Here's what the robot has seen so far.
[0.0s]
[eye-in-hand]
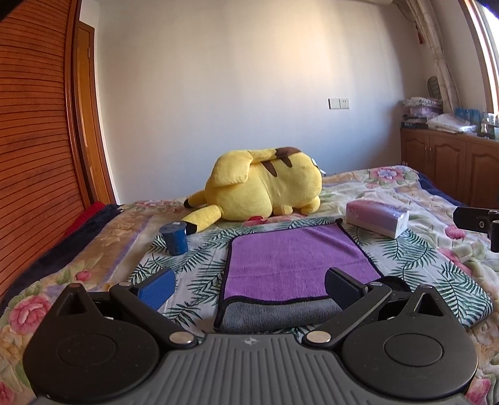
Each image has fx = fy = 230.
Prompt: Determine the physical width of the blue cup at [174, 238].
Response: 5.4 centimetres.

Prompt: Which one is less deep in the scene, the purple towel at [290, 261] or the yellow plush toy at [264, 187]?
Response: The purple towel.

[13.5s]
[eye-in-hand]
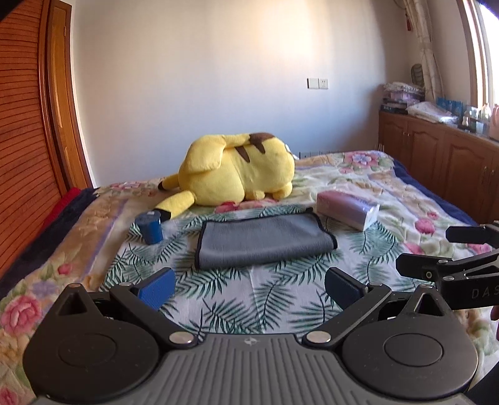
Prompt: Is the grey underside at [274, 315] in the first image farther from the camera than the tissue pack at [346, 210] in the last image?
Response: No.

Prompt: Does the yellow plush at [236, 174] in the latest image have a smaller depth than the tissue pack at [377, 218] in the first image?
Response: No.

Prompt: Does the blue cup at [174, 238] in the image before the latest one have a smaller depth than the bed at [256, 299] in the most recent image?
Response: No.

